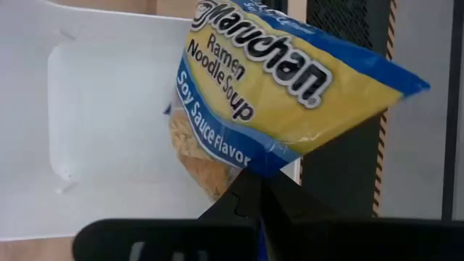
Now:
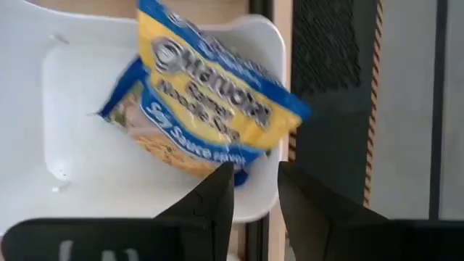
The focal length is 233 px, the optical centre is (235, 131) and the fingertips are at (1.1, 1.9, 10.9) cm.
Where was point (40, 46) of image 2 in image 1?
[45, 43]
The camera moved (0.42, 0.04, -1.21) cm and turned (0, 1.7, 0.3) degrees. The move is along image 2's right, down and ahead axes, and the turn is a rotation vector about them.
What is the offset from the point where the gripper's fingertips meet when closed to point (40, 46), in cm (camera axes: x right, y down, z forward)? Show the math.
In image 1: (45, 43)
Lens distortion: small
With the camera's turn undone = (45, 43) rotated by (0, -1.7, -0.3) degrees = (33, 42)
Shift in x = 33 - 40 = -7 px, too small to triangulate
Depth ≈ 19.8 cm
Right of the camera ≈ -16.8 cm
Down from the camera ≈ -7.3 cm
Offset = (right, down, depth) - fingertips = (-16.8, -7.3, 19.8) - (1.1, 1.9, 10.9) = (-17.9, -9.2, 8.9) cm
Would closing now pinch that exact spot? no
